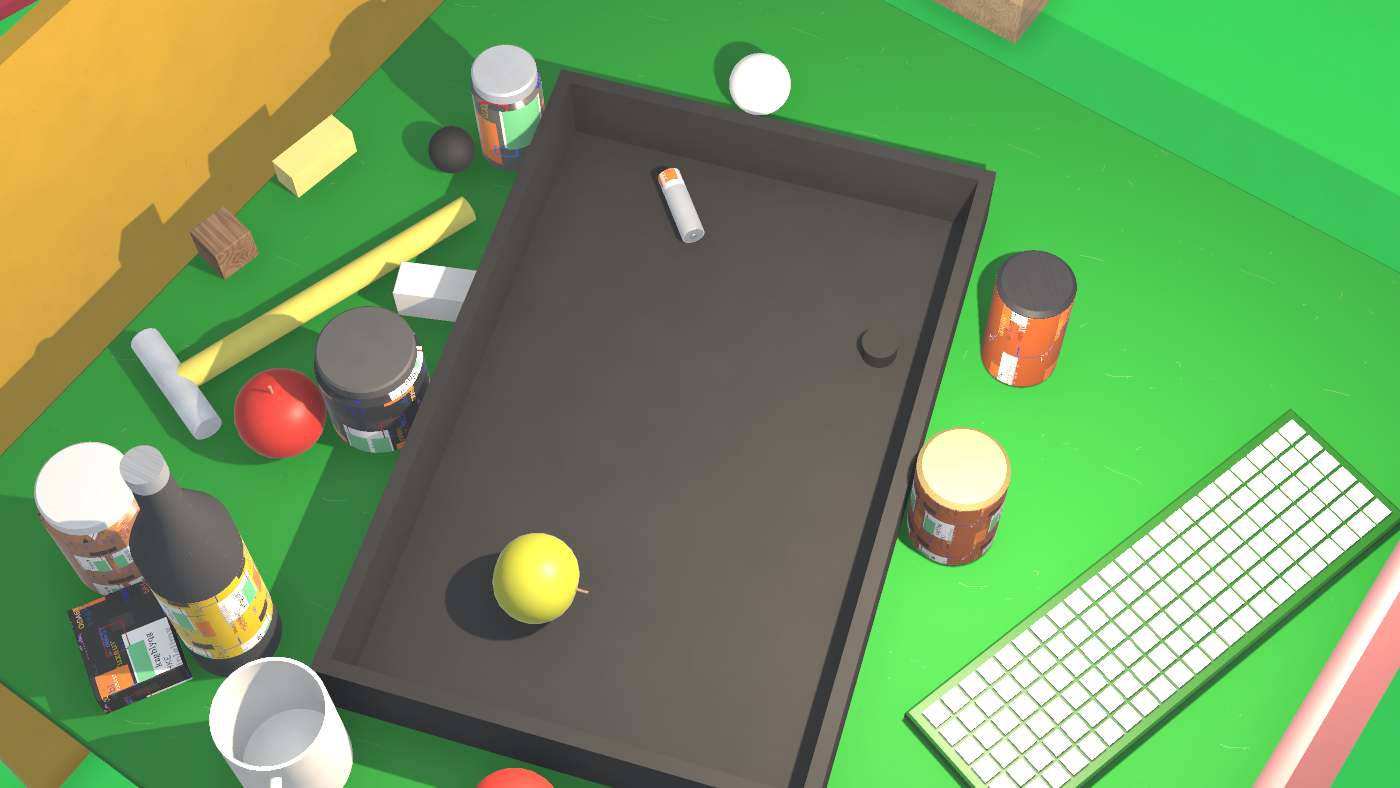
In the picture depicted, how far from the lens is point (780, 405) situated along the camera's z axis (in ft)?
5.721

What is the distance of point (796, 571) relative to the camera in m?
1.668

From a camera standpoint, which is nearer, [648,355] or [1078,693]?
[1078,693]

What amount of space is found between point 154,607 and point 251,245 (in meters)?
0.355

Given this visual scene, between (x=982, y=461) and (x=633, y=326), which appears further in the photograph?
(x=633, y=326)

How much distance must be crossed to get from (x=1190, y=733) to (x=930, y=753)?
0.675 feet

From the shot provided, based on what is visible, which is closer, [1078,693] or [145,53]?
[1078,693]

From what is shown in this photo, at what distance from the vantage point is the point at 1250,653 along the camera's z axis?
163.2 cm

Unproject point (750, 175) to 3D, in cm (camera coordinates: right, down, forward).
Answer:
(4.6, -20.0, 186.0)

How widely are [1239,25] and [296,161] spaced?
153.6 centimetres

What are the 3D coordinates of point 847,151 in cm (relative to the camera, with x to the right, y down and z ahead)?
(13.0, -21.3, 178.8)

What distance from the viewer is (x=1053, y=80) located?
2.804 meters

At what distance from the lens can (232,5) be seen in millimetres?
1833

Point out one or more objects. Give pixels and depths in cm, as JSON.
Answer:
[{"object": "jar", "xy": [90, 514], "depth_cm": 156.0}]

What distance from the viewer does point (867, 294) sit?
70.74 inches

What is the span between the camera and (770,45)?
193.7cm

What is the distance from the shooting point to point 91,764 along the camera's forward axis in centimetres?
234.6

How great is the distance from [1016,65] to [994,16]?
0.074 metres
